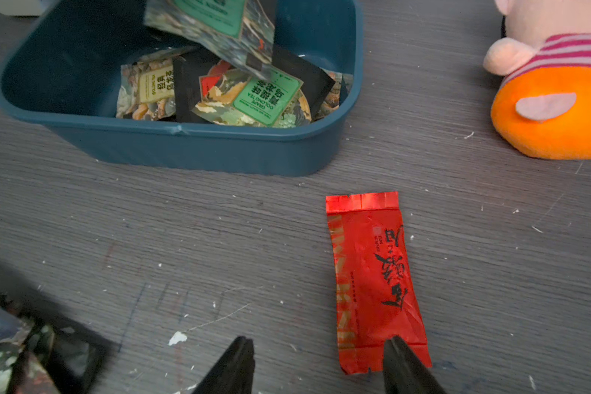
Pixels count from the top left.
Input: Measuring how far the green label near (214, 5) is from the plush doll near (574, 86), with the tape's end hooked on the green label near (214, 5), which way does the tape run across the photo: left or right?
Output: right
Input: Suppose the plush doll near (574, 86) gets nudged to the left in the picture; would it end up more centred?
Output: yes
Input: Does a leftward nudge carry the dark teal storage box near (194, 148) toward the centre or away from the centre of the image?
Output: away from the centre
